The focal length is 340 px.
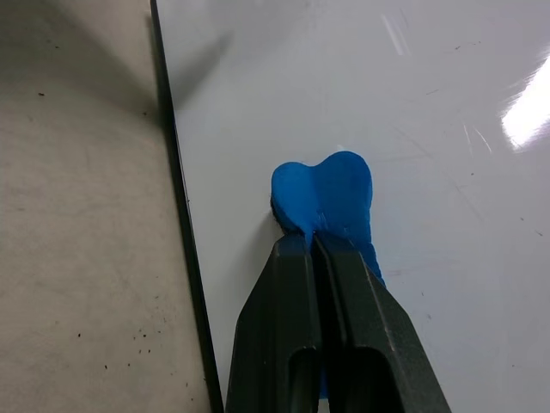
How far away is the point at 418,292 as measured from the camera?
100mm

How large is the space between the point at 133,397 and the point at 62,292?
0.130 feet

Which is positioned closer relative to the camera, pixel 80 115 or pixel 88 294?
pixel 88 294

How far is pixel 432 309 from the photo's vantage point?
9.7cm

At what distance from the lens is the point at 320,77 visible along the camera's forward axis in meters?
0.137

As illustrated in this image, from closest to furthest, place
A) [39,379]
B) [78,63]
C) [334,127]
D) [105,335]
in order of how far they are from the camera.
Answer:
[39,379]
[105,335]
[334,127]
[78,63]

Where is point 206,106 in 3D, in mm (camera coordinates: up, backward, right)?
(46, -155, -29)

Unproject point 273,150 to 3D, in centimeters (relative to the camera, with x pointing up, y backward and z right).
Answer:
(2.2, -13.4, 0.1)

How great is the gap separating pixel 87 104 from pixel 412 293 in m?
0.147

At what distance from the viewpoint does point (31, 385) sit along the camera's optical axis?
3.32 inches

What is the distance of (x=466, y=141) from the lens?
10.8cm

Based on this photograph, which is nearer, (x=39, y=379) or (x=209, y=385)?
(x=39, y=379)

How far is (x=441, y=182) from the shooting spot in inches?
4.22

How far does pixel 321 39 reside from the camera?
0.141 metres

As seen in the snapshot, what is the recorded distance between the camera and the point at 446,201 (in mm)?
105

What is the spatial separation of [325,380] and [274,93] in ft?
0.366

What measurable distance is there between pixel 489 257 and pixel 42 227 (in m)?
0.136

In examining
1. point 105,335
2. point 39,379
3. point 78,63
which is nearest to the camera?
point 39,379

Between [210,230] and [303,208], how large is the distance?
4.4 cm

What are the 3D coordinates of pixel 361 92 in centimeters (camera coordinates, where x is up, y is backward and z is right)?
(4.3, -12.8, 3.4)

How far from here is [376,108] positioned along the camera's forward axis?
123 mm

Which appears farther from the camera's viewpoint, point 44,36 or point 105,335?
point 44,36

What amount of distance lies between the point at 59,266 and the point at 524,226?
13.9cm
